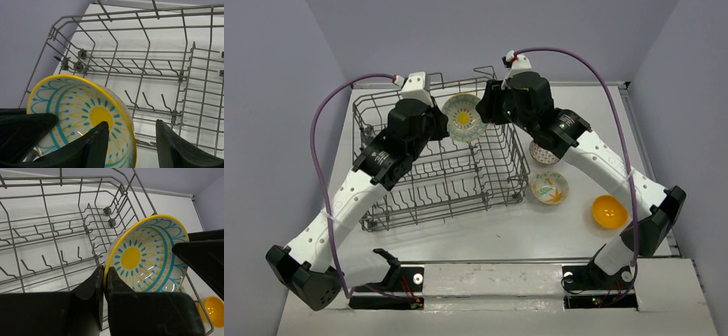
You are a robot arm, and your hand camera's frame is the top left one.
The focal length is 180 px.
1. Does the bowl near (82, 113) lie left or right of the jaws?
left
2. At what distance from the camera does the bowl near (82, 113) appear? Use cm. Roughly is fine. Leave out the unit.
20
